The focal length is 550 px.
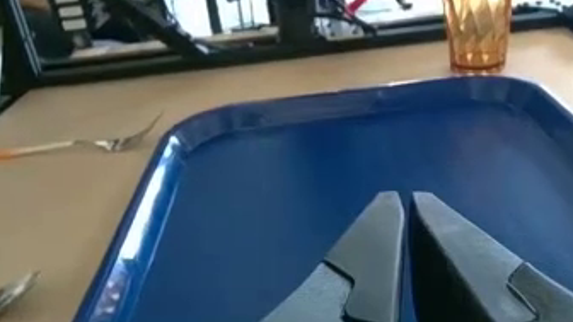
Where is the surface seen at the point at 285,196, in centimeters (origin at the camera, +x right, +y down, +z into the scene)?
(0.1, 2.9, 46.0)

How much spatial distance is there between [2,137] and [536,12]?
2.367 ft

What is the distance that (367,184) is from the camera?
455 millimetres

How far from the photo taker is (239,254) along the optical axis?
402mm

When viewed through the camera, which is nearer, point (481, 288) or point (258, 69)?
point (481, 288)

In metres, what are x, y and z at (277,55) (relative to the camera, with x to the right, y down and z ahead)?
(-0.010, -0.148, 0.780)

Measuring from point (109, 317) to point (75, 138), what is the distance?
0.331 meters

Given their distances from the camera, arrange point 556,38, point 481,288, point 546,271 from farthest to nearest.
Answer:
point 556,38
point 546,271
point 481,288

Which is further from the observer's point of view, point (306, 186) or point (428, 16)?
point (428, 16)

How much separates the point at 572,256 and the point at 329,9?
530 millimetres

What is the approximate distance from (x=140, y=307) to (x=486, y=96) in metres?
0.377

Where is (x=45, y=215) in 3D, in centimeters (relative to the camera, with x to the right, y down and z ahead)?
(-19.5, 4.4, 48.8)

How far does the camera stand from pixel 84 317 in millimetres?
324

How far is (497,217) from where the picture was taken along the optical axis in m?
0.386

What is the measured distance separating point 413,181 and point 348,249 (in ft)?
1.245

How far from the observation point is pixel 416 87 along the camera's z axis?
56.4 cm

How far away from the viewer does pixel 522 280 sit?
68 mm

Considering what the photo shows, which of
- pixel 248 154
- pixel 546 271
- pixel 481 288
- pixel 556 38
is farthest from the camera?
pixel 556 38

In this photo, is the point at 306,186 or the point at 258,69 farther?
the point at 258,69

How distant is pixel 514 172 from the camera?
430 millimetres

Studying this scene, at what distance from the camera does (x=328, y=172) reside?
482 millimetres

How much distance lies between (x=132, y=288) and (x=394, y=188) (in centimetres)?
20.6

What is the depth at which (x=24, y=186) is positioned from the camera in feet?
1.781
